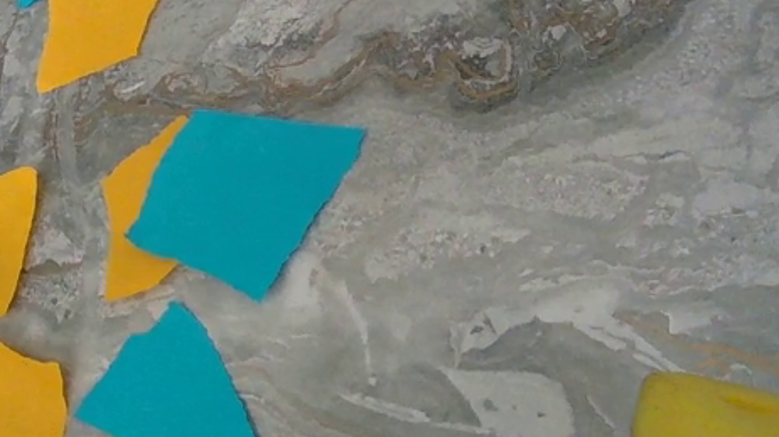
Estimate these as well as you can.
Tell me the sideways offset of the paper scraps at (243,194) relative to the end effector. [cm] Positive means right.
=> -2.0
remaining TCP advance to the paper scraps at (243,194) (cm)?
=> 11.7
